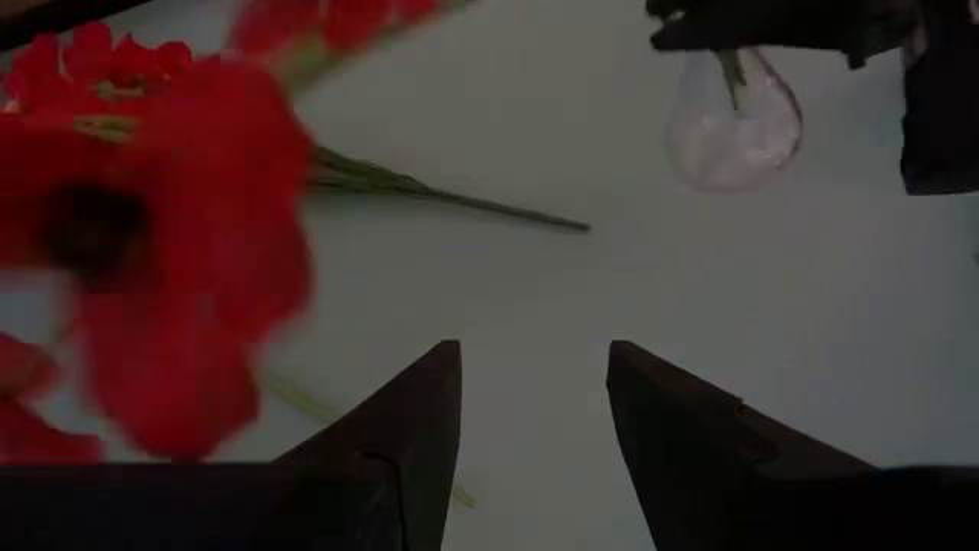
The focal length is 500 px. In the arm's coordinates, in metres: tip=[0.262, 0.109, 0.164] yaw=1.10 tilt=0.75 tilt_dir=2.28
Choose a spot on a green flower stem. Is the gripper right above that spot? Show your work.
Green flower stem: pixel (277, 383)
Where the gripper would land: (406, 414)
Gap right in the image ~ -0.064 m
Gap up in the image ~ 0.013 m
Image right, in the arm's axes = (cos(yaw), sin(yaw)) = (cos(1.10), sin(1.10)) = (0.454, 0.891)
Image up, in the arm's axes = (-sin(yaw), cos(yaw)) = (-0.891, 0.454)
Move = gap right * image right + gap up * image up = -0.064 * (0.454, 0.891) + 0.013 * (-0.891, 0.454) = (-0.041, -0.051) m
Target = tip + move = (0.262, 0.109) + (-0.041, -0.051) = (0.221, 0.058) m
Distance to move = sqrt((-0.041)**2 + (-0.051)**2) = 0.065 m
Lined up (within 0.02 m)? 0.065 >= 0.02, so no
